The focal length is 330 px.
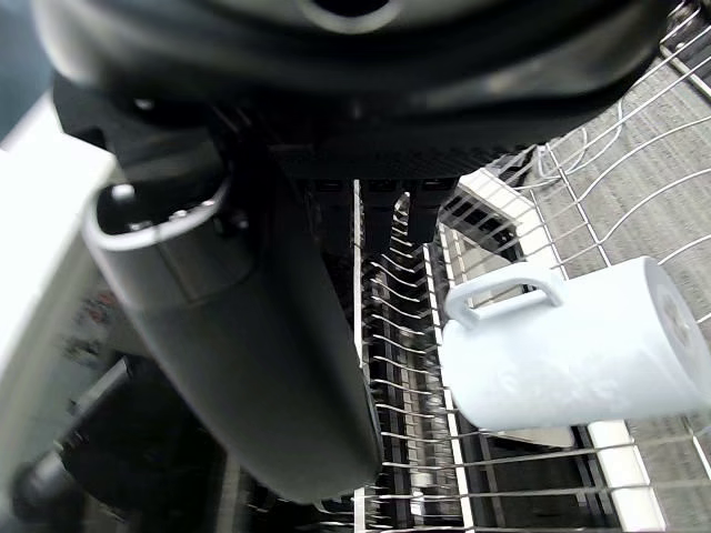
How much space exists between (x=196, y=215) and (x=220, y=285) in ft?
0.04

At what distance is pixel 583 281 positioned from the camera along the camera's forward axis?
0.574 ft

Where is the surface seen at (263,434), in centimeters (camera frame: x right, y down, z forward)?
(-1.9, 3.2, 6.6)

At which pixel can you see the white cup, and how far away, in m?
[567, 355], 0.167 m

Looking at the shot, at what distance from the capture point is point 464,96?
48 mm

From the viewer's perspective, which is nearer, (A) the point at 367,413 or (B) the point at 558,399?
(A) the point at 367,413

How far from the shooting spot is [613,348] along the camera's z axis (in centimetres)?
15.5

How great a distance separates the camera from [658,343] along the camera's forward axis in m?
0.15

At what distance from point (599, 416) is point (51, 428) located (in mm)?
282

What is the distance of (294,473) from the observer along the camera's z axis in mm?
75

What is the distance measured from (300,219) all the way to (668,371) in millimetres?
176

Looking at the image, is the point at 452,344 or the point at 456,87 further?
the point at 452,344

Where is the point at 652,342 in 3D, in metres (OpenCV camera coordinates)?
(0.129, 0.032, 0.147)

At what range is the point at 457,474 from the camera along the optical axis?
0.29m

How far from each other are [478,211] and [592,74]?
0.63 metres

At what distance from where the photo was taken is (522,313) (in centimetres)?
18.6

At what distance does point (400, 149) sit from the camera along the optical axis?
6.3cm

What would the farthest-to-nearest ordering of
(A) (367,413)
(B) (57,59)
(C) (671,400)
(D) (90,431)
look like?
(D) (90,431) > (C) (671,400) > (A) (367,413) > (B) (57,59)
